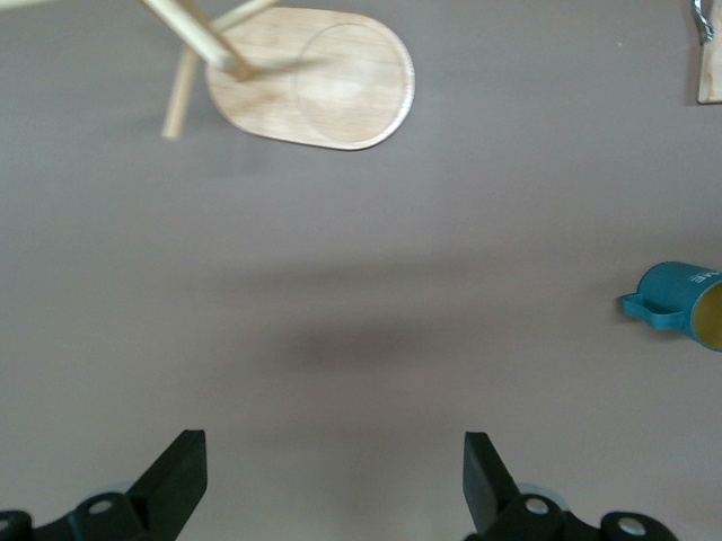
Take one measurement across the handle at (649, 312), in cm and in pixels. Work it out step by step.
Actual size ≈ 6.6 cm
Opposite edges: (623, 301), (682, 326)
Size in the image = √((682 − 623)² + (326 − 301)²) = 64 px
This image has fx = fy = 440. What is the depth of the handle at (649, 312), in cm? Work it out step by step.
Distance = focal length × actual size ÷ size in the image = 440 × 6.6 ÷ 64 = 45.4 cm
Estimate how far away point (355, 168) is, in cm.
48.7
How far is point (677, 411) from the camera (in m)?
0.561
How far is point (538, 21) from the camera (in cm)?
45.8
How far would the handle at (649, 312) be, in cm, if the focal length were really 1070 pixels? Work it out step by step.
Distance = focal length × actual size ÷ size in the image = 1070 × 6.6 ÷ 64 = 110.3 cm
